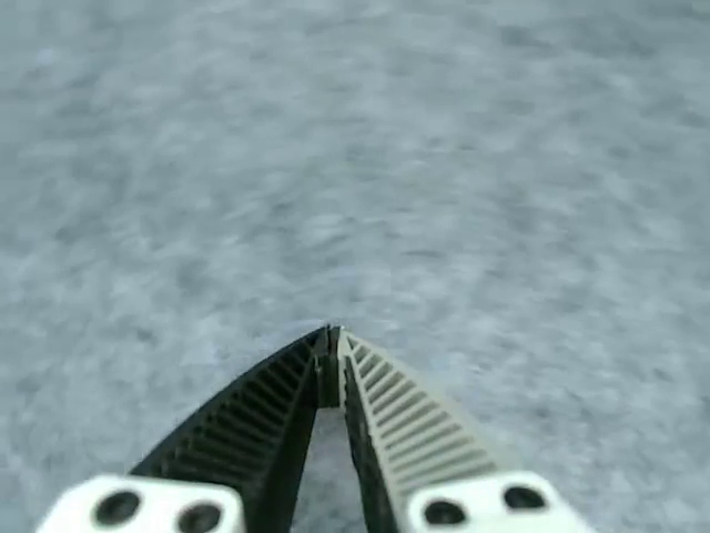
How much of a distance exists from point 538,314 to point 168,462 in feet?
0.265

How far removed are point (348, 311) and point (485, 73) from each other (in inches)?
2.32

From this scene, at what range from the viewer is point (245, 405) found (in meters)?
0.093

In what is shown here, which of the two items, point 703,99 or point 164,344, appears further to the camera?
point 164,344

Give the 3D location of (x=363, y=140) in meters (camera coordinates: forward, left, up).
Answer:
(0.108, -0.002, 0.027)

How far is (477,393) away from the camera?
4.68 inches

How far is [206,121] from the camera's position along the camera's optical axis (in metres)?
0.110

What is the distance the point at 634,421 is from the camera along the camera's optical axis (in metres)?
0.116

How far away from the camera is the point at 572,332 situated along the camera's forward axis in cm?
11.3

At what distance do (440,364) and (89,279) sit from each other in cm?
8.7

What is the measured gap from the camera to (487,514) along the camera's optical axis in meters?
0.066

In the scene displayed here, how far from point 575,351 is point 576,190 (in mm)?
36

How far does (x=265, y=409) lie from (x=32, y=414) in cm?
8.0

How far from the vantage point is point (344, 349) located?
11.3 cm

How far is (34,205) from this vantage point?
119mm

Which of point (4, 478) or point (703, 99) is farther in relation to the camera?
point (4, 478)

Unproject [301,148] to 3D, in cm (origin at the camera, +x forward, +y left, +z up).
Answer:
(10.9, 1.2, 2.6)

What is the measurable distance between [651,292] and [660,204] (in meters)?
0.019

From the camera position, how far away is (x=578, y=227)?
0.352ft

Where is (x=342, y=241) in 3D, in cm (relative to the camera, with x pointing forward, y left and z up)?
(11.4, 0.3, 0.6)
